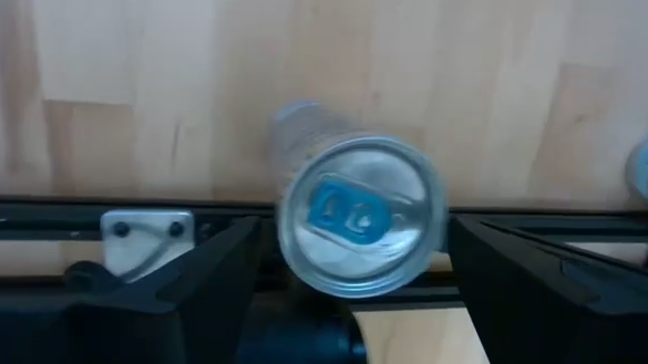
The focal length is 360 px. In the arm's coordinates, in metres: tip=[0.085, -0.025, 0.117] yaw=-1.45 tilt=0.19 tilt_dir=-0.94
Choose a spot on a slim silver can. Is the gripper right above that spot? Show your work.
Slim silver can: at (361, 230)
Going straight down, the gripper lands at: (350, 230)
Offset right in the image ≈ 0.003 m
Offset up in the image ≈ 0.001 m
Image right, in the arm's axes = (cos(yaw), sin(yaw)) = (cos(-1.45), sin(-1.45)) = (0.121, -0.993)
Image up, in the arm's axes = (-sin(yaw), cos(yaw)) = (0.993, 0.121)
Move = offset right × image right + offset up × image up = 0.003 × (0.121, -0.993) + 0.001 × (0.993, 0.121) = (0.001, -0.003) m
Goal = tip + move = (0.085, -0.025) + (0.001, -0.003) = (0.086, -0.028) m
Length of the move = √(0.001² + (-0.003)²) = 0.003 m
Lined up (within 0.02 m)? 0.003 < 0.02, so yes
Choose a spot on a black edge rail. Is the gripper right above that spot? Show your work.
Black edge rail: at (580, 218)
Going straight down, the gripper lands at: (350, 230)
Offset right in the image ≈ 0.217 m
Offset up in the image ≈ -0.063 m, after correcting for the viewing angle (in raw pixels, the point is above the landing spot)
Image right, in the arm's axes = (cos(yaw), sin(yaw)) = (cos(-1.45), sin(-1.45)) = (0.121, -0.993)
Image up, in the arm's axes = (-sin(yaw), cos(yaw)) = (0.993, 0.121)
Move = offset right × image right + offset up × image up = 0.217 × (0.121, -0.993) + (-0.063) × (0.993, 0.121) = (-0.036, -0.223) m
Goal = tip + move = (0.085, -0.025) + (-0.036, -0.223) = (0.049, -0.248) m
Length of the move = √((-0.036)² + (-0.223)²) = 0.226 m
Lined up (within 0.02 m)? 0.226 ≥ 0.02, so no
